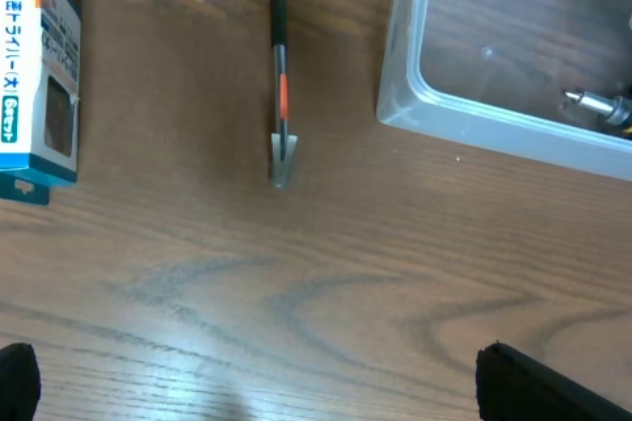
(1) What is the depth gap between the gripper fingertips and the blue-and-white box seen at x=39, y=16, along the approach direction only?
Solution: 0.203 metres.
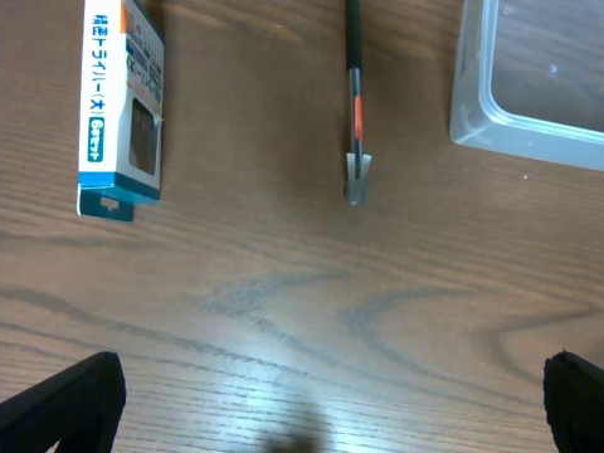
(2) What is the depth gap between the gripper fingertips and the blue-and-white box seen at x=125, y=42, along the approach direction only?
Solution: 0.203 metres.
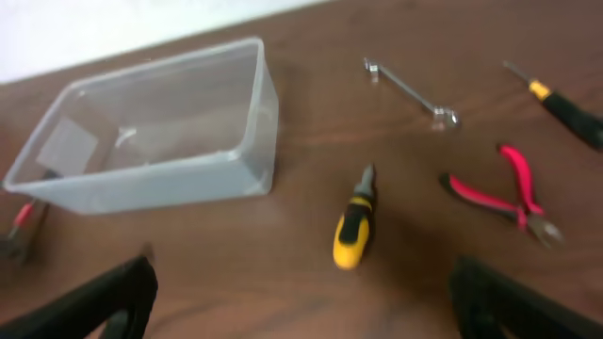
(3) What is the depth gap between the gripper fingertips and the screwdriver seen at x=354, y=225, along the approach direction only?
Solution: 0.166 metres.
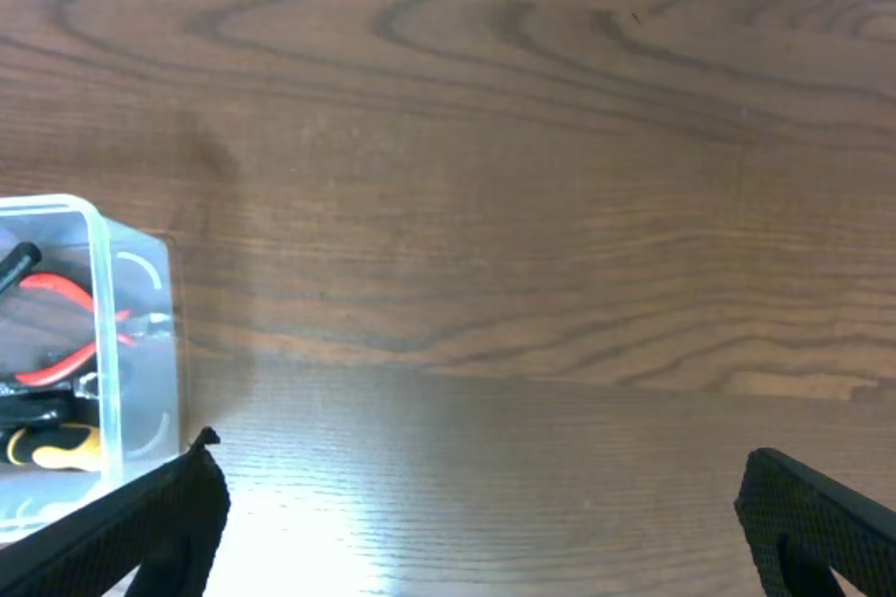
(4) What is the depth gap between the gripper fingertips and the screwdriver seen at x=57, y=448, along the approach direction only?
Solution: 0.203 metres.
